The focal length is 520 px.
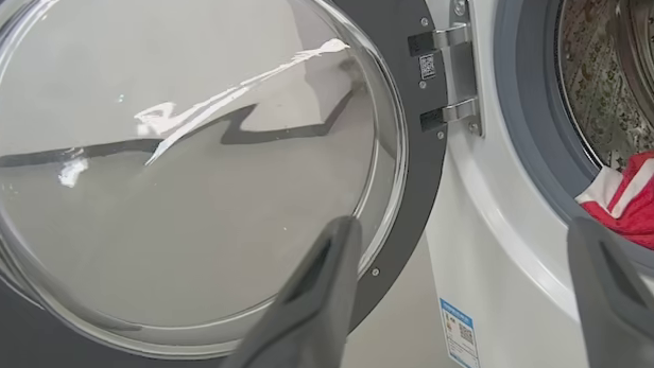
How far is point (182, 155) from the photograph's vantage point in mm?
425

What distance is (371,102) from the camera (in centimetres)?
47.6

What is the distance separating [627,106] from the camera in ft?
2.292

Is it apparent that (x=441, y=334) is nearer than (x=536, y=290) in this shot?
No

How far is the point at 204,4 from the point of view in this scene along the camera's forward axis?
15.86 inches

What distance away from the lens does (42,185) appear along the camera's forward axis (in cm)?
39.1

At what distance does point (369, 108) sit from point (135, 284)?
23.5 cm

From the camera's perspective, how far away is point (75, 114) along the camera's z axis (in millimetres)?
390

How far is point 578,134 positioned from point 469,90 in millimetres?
128

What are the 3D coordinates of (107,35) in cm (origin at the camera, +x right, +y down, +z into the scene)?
(-14.2, -9.9, 38.6)

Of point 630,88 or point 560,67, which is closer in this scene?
point 560,67

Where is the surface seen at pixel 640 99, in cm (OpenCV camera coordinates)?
(47.5, -13.3, 71.6)

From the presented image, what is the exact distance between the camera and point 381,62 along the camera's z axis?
1.532 feet

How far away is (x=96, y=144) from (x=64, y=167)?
24mm

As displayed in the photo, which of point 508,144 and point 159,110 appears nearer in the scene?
point 159,110

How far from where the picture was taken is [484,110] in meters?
0.517

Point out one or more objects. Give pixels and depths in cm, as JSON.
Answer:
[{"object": "grey gasket", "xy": [534, 85], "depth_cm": 48.2}, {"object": "door hinge", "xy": [459, 69], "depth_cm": 50.8}]

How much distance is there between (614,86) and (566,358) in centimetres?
41.3
